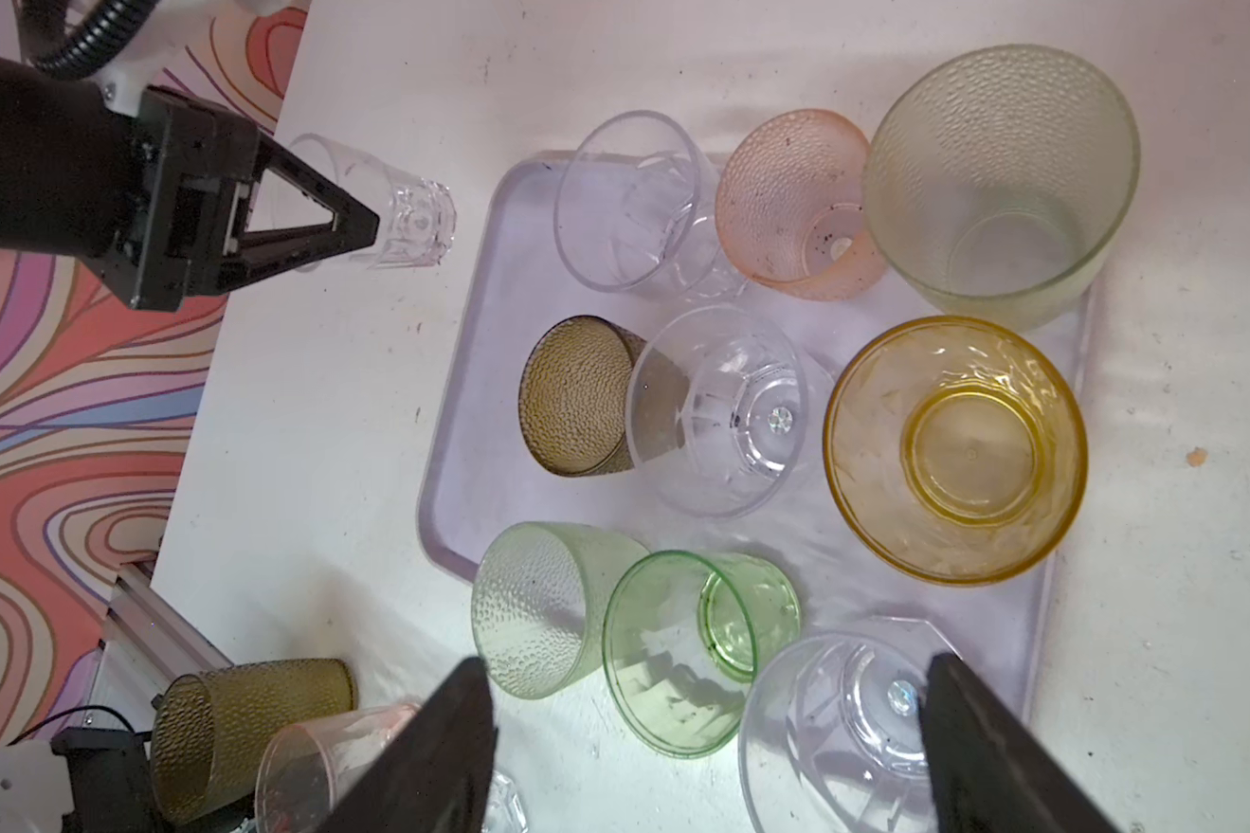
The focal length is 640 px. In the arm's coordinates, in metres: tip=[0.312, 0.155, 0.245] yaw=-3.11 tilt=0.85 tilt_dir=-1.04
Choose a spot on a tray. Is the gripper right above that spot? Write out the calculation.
Tray: pixel (491, 489)
Spot straight below the gripper: (933, 564)
Offset right in the image ≈ -0.278 m
Offset up in the image ≈ 0.037 m
Image right, in the arm's axes = (cos(yaw), sin(yaw)) = (cos(-3.11), sin(-3.11)) = (-1.000, -0.032)
Image up, in the arm's axes = (-sin(yaw), cos(yaw)) = (0.032, -1.000)
Move = offset right · image right + offset up · image up = -0.278 · (-1.000, -0.032) + 0.037 · (0.032, -1.000) = (0.279, -0.028) m
New position = tip + move = (0.312, 0.155) + (0.279, -0.028) = (0.591, 0.127) m
Distance to move = √(0.279² + (-0.028)²) = 0.280 m
Lined up (within 0.02 m)? 0.280 ≥ 0.02, so no
